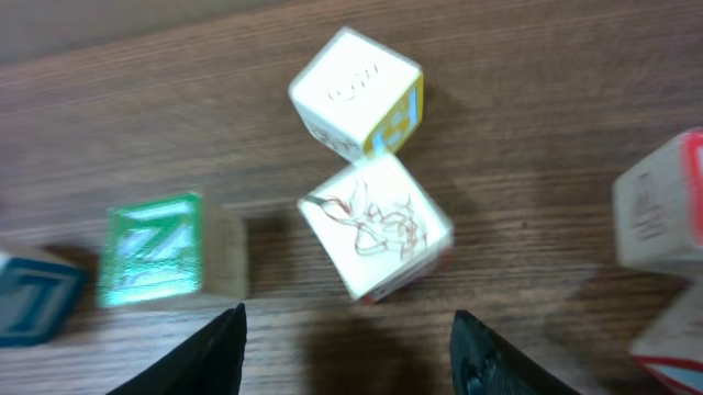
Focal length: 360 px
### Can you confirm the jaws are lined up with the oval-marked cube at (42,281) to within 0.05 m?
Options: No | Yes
No

